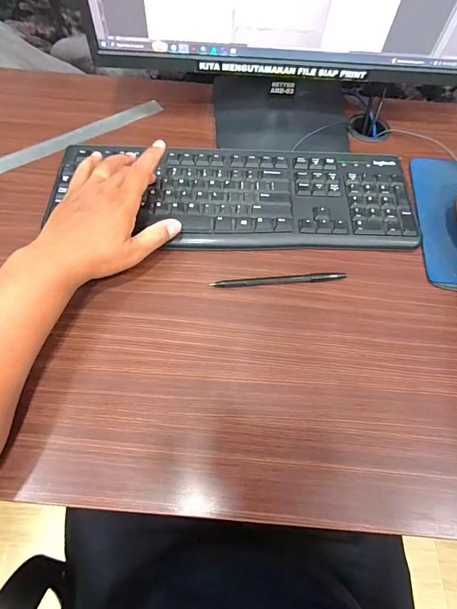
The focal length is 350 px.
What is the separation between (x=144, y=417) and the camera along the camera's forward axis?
1.059 ft

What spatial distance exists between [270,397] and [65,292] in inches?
8.48

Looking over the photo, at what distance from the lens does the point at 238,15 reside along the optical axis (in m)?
0.41

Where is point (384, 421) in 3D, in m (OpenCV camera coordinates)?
(0.145, 0.109, 0.327)

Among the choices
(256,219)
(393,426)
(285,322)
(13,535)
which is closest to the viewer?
(393,426)

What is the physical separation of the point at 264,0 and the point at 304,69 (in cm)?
9.0

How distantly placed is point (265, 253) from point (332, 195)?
0.385 feet

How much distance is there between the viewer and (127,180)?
14.04 inches

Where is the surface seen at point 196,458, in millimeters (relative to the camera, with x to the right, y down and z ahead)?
(-28, 135, 308)

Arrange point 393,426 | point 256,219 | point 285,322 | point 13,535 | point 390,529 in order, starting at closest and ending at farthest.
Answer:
point 390,529 < point 393,426 < point 285,322 < point 256,219 < point 13,535

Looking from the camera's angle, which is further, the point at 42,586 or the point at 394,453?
the point at 42,586

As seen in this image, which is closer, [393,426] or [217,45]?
[393,426]

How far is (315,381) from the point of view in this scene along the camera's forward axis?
1.125 ft

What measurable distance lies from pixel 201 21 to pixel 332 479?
19.97 inches

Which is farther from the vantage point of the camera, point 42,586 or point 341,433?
point 42,586

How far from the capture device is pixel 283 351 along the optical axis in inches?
14.07

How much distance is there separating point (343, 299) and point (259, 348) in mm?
111

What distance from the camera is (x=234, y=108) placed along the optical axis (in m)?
0.53

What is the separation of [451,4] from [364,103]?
0.518 feet

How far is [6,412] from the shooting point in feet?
0.95

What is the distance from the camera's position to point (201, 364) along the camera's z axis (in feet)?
1.14

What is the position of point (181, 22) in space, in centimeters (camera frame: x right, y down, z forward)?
(-5.4, -33.0, 41.0)

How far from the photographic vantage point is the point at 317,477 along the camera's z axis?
0.30 meters
